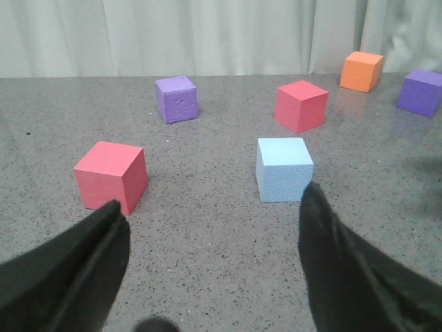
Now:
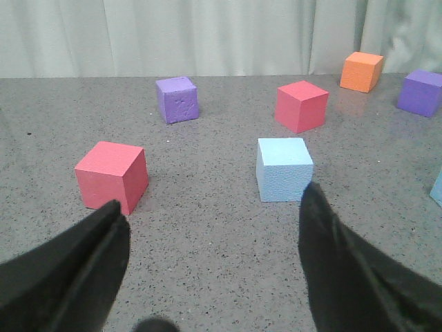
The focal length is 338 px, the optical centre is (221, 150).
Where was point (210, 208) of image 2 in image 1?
[210, 208]
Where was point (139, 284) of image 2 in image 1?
[138, 285]
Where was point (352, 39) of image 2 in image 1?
[352, 38]
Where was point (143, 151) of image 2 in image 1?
[142, 151]
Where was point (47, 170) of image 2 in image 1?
[46, 170]
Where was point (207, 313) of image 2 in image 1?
[207, 314]
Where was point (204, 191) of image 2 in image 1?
[203, 191]
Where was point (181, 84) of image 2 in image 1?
[181, 83]
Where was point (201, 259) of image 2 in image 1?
[201, 259]
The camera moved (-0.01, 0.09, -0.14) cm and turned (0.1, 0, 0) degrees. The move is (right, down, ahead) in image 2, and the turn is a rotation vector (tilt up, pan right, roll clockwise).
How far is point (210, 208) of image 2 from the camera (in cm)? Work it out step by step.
Match in image 1: (210, 208)
Lens distortion: small
With the camera's turn undone = (210, 208) rotated by (-0.1, 0, 0) degrees = (210, 209)
Parallax in y = 209 - 208 = 1 px, too small to triangulate
Estimated depth: about 41.9 cm
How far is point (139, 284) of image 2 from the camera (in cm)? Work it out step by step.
Match in image 1: (138, 285)
Lens distortion: small
With the camera's turn undone = (138, 285) rotated by (-0.1, 0, 0) degrees = (138, 286)
Parallax in y = 286 - 284 = 2 px, too small to triangulate
Estimated depth: about 33.2 cm
